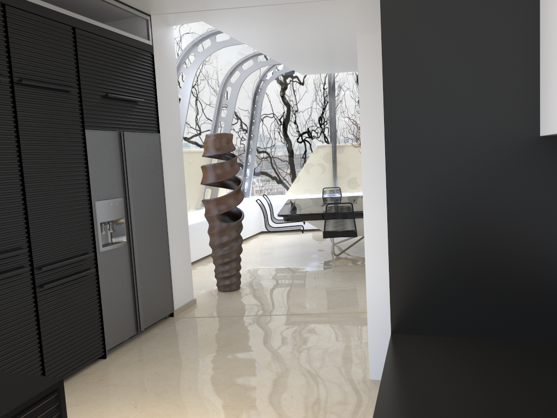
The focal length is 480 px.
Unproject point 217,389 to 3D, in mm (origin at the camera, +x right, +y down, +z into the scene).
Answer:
(-402, 1199, 3197)

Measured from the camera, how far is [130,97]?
166 inches

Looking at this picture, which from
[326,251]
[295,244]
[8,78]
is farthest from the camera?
[295,244]

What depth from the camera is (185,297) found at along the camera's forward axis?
16.5 ft

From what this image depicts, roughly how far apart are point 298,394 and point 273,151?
24.0 ft

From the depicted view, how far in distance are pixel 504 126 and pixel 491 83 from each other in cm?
14

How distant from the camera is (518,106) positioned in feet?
4.96

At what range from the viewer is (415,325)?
1686mm

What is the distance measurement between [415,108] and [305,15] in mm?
3571

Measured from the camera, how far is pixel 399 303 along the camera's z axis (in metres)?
1.69

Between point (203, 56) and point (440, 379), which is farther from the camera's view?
point (203, 56)

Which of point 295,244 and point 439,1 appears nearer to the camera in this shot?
point 439,1

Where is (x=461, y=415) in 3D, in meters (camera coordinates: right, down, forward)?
(0.44, 0.50, 1.16)

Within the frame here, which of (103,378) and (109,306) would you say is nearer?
(103,378)

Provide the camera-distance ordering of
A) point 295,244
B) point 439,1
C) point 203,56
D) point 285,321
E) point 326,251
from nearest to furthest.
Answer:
point 439,1 → point 285,321 → point 203,56 → point 326,251 → point 295,244

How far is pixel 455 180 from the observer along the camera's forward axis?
1593 mm

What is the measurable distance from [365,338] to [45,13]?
11.1 ft

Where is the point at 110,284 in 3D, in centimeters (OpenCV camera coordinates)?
(-136, 61, 390)

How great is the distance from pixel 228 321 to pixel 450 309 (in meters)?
3.19

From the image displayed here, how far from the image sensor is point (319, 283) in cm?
573

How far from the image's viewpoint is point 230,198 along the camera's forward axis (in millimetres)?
5425

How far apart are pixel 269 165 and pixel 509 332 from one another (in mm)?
8679

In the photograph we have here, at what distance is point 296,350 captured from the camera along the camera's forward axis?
3776 millimetres
